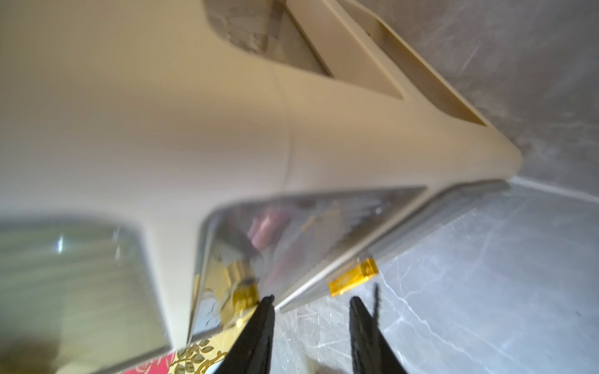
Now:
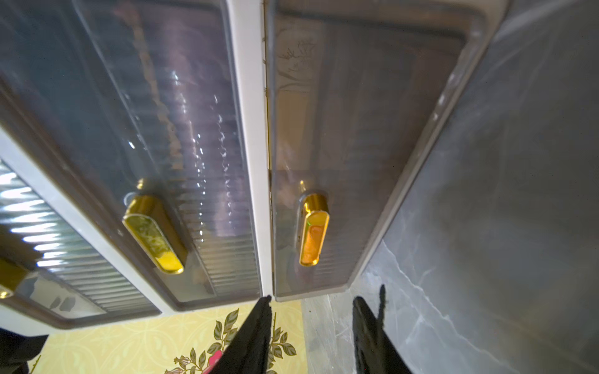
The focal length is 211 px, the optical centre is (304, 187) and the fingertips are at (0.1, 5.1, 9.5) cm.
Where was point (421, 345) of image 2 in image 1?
[398, 334]
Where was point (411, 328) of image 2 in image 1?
[391, 323]
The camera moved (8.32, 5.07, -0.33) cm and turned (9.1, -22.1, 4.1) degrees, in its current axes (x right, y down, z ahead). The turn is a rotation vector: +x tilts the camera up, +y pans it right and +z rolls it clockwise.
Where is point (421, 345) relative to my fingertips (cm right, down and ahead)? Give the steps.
In image 1: (398, 334)
Lens distortion: small
With the camera's turn undone = (398, 334) rotated by (-9.1, 22.1, -4.1) degrees = (577, 448)
Disparity in x = 577 - 421 = 156 px
Pixels from centre = 577 - 304 = 273 px
Depth = (focal length * move right - pixels from centre * move ahead) / disparity = (211 * 8.32 - 273 * (-0.33)) / 156 = (1755.52 - (-90.09)) / 156 = 1845.61 / 156 = 11.8 cm
Right of the camera ≈ 6.5 cm
Down from the camera ≈ 8.2 cm
Offset = (right, down, depth) - fingertips = (6.5, 8.2, 11.8) - (0.1, 5.1, 9.5) = (6.4, 3.1, 2.3) cm
Between the fingers? no
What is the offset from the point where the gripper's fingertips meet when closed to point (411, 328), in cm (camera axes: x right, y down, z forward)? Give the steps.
In image 1: (391, 323)
Lens distortion: small
With the camera's turn undone = (391, 323) rotated by (-9.1, 22.1, -4.1) degrees = (558, 424)
Disparity in x = 558 - 411 = 147 px
Pixels from centre = 558 - 304 = 254 px
Depth = (focal length * move right - pixels from centre * move ahead) / disparity = (211 * 8.32 - 254 * (-0.33)) / 147 = (1755.52 - (-83.82)) / 147 = 1839.34 / 147 = 12.5 cm
Right of the camera ≈ 6.3 cm
Down from the camera ≈ 7.8 cm
Offset = (right, down, depth) - fingertips = (6.3, 7.8, 12.5) - (0.1, 5.1, 9.5) = (6.2, 2.7, 3.0) cm
Between the fingers? no
